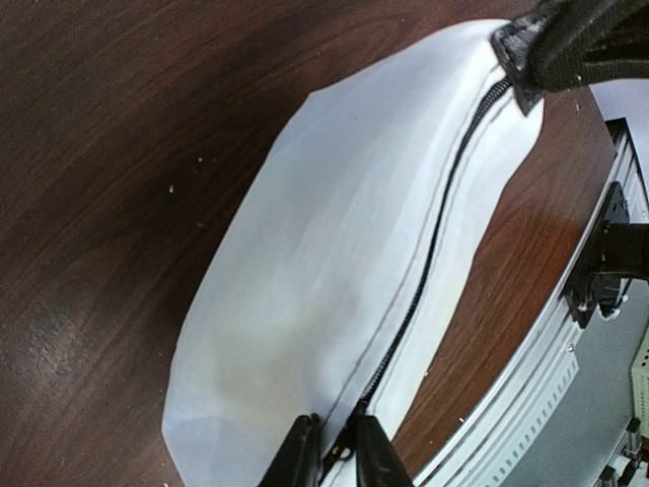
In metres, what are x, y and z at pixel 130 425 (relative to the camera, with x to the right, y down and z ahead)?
(-0.118, 0.100, 0.157)

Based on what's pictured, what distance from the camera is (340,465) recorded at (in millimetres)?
83

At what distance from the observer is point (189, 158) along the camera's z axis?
6.52 inches

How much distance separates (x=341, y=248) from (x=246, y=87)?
5.44 inches

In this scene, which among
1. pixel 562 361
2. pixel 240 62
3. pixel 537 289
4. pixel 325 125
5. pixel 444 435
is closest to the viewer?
pixel 325 125

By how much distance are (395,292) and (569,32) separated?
8.6 centimetres

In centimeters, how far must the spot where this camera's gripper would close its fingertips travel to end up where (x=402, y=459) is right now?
18.1

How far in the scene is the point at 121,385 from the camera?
6.13 inches

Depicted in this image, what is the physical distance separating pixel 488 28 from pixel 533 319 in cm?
28.0

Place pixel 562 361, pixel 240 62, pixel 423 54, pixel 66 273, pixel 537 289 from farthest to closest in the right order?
pixel 562 361, pixel 537 289, pixel 240 62, pixel 66 273, pixel 423 54

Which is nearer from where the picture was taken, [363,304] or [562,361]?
[363,304]

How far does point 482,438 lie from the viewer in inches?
10.32

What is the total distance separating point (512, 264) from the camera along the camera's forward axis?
0.260m

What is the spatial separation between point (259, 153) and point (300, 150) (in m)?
0.083

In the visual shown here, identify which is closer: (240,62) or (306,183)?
(306,183)

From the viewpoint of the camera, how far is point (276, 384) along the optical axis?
94mm

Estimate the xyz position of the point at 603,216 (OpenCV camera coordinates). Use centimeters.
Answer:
(31.9, -4.4, 31.5)

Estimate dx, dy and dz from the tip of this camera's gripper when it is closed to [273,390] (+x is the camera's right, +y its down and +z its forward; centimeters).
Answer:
(-1.9, -1.3, 0.2)

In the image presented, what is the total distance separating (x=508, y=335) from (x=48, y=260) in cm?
33.6

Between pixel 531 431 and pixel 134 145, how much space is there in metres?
0.428

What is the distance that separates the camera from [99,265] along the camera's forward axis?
15.0 cm

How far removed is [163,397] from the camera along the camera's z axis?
0.165 meters

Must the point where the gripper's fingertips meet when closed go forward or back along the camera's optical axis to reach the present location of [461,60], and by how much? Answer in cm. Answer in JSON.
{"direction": "back", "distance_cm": 2.0}

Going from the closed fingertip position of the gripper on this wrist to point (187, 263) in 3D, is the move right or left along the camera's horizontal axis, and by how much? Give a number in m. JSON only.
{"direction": "left", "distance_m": 0.078}

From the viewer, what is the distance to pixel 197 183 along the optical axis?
168 millimetres

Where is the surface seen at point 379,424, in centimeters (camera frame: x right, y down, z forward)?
(1.2, 4.6, 8.3)

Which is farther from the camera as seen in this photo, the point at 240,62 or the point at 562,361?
the point at 562,361
